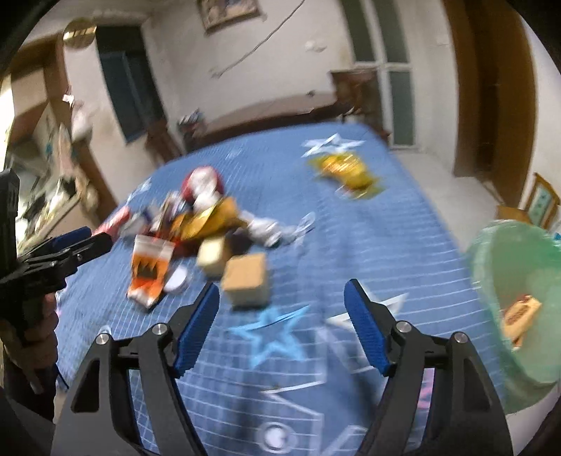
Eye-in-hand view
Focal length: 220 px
Sliding the tan sponge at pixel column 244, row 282 over to the yellow wrapper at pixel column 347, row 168 would move it in the image in this vertical direction: up.
Compared with the yellow wrapper, the tan sponge sits to the left in the photo.
toward the yellow wrapper, the camera-relative depth direction for the tan sponge: farther
